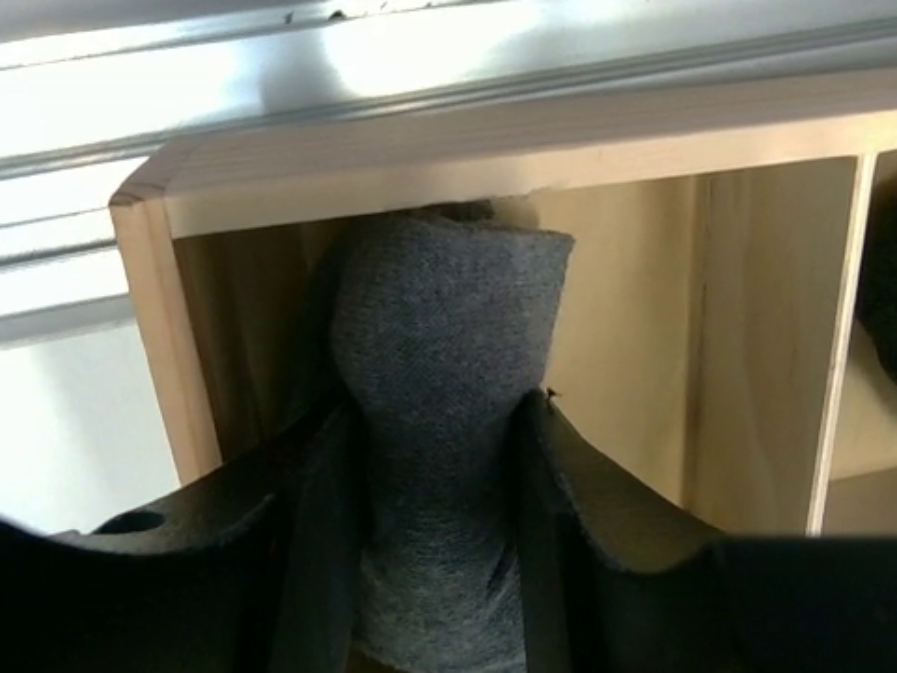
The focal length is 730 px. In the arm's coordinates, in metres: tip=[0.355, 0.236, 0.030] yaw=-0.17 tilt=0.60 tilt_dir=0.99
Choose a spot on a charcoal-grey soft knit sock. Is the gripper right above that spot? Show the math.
Charcoal-grey soft knit sock: pixel (444, 302)
Going straight down, the gripper lands at: (444, 395)
Error right in the image ~ -0.006 m
Error up in the image ~ 0.028 m
Image right, in the arm's axes = (cos(yaw), sin(yaw)) = (cos(-0.17), sin(-0.17)) = (0.986, -0.169)
Image up, in the arm's axes = (-sin(yaw), cos(yaw)) = (0.169, 0.986)
Move = error right * image right + error up * image up = -0.006 * (0.986, -0.169) + 0.028 * (0.169, 0.986) = (-0.001, 0.029) m
Goal = tip + move = (0.355, 0.236) + (-0.001, 0.029) = (0.354, 0.265) m
Length of the move = sqrt((-0.001)**2 + 0.029**2) = 0.029 m
Lined up (within 0.02 m)? 0.029 >= 0.02, so no
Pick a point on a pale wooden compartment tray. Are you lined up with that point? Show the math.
Pale wooden compartment tray: pixel (713, 202)
Going straight down, the gripper lands at: (444, 395)
Error right in the image ~ 0.066 m
Error up in the image ~ 0.035 m
Image right, in the arm's axes = (cos(yaw), sin(yaw)) = (cos(-0.17), sin(-0.17)) = (0.986, -0.169)
Image up, in the arm's axes = (-sin(yaw), cos(yaw)) = (0.169, 0.986)
Move = error right * image right + error up * image up = 0.066 * (0.986, -0.169) + 0.035 * (0.169, 0.986) = (0.071, 0.023) m
Goal = tip + move = (0.355, 0.236) + (0.071, 0.023) = (0.426, 0.259) m
Length of the move = sqrt(0.071**2 + 0.023**2) = 0.075 m
Lined up (within 0.02 m)? 0.075 >= 0.02, so no
